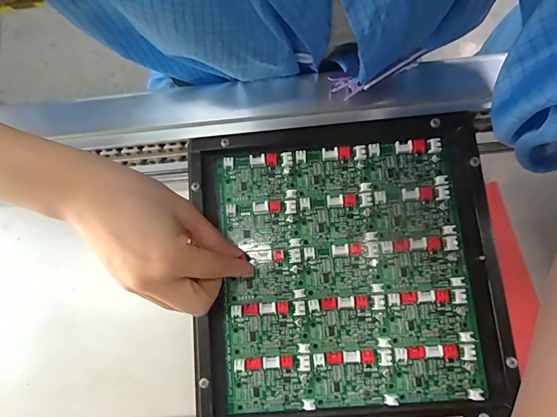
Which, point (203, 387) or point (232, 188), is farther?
point (232, 188)

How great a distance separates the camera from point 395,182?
0.289m

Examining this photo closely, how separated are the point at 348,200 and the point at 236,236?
0.306 feet

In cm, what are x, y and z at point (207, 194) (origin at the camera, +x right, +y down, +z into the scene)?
(-5.8, -1.1, 29.7)

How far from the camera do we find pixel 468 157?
0.934ft

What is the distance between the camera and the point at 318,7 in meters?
0.211

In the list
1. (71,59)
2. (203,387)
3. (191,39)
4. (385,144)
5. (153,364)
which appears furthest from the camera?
(71,59)

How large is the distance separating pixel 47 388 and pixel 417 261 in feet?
1.227

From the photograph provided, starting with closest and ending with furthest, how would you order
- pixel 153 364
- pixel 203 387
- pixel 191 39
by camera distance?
1. pixel 191 39
2. pixel 203 387
3. pixel 153 364

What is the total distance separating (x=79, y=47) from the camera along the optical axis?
1032 millimetres

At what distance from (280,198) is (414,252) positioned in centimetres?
11.2

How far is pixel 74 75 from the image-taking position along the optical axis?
1034mm

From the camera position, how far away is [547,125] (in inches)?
5.26

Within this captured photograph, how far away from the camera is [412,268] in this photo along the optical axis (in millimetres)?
274

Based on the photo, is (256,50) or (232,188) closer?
(256,50)

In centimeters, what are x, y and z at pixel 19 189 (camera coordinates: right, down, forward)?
(-14.7, -1.0, 20.7)

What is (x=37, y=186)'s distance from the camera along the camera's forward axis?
0.689ft

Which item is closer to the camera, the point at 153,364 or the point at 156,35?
the point at 156,35

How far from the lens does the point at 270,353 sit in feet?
0.871

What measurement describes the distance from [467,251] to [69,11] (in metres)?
0.304

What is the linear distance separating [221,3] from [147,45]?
0.312ft

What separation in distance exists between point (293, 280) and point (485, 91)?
211 millimetres

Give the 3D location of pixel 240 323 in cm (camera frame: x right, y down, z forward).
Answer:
(-2.9, 8.7, 27.2)
